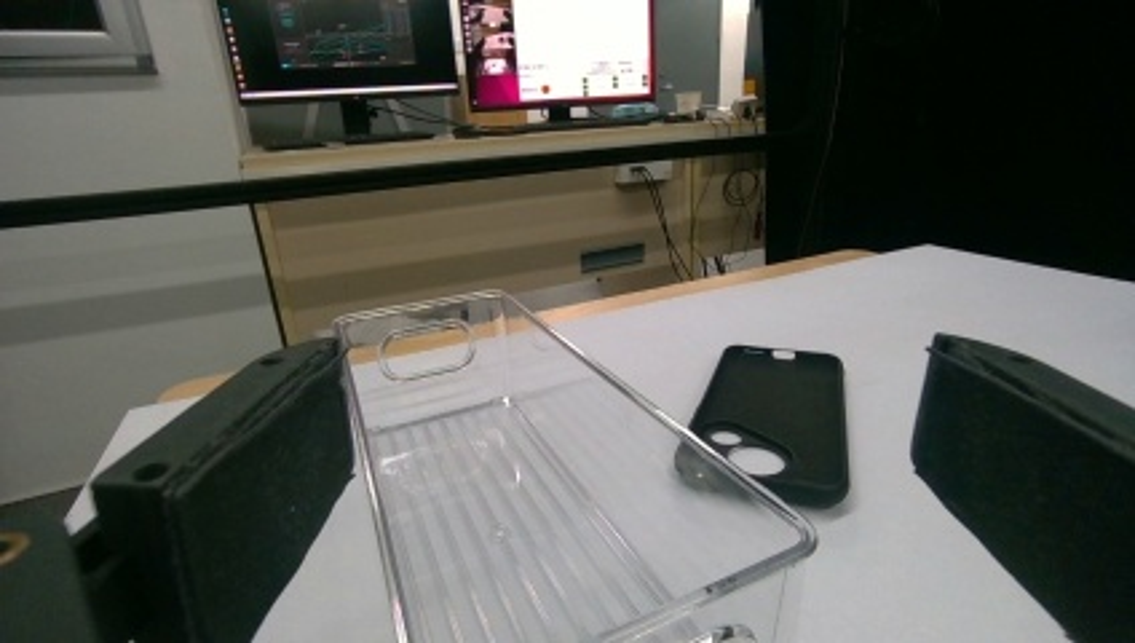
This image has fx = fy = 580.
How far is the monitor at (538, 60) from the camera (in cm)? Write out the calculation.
Real size ≈ 58.5 cm
Edge pixels: (467, 60), (654, 60)
Size in pixels = 654 − 467 = 187 px
Distance = focal length × real size ÷ size in pixels = 580 × 58.5 ÷ 187 = 181.4 cm
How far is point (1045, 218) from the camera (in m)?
1.149
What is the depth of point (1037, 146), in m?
1.145
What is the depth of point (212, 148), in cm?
120.1
